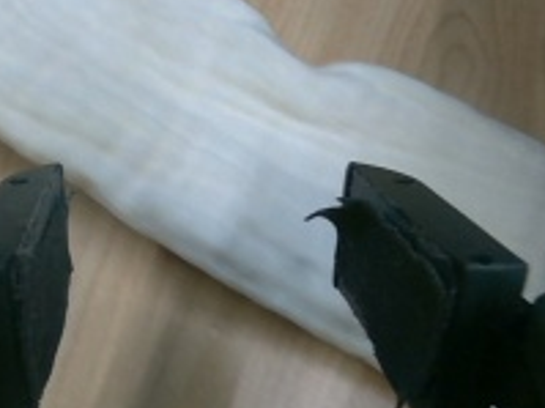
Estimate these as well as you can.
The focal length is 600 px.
[request] the depth at the cloth at pixel x=198, y=149 (m)?
[reply] 0.148 m
[request] How much distance separates the camera from the spot at x=89, y=171 (m)?
[reply] 0.139 m
[request] Looking at this photo, would you say the spot at x=89, y=146 is nearer to the camera than the spot at x=297, y=80? (yes/no)
[reply] yes
[request] Can you estimate how far the spot at x=119, y=340 is from the cloth at pixel x=198, y=149 (m)?
[reply] 0.051 m
[request] Length of the straight line joining the spot at x=297, y=80 and the spot at x=393, y=88 (m)?
[reply] 0.027 m
[request] Compute the depth of the spot at x=393, y=88 in camera coordinates. I need it in m.
[reply] 0.172 m
[request] Depth to the spot at x=119, y=340, please. I need it in m.
[reply] 0.130 m
[request] What depth would a depth sensor at the camera report for the spot at x=261, y=302 (m)?
[reply] 0.141 m
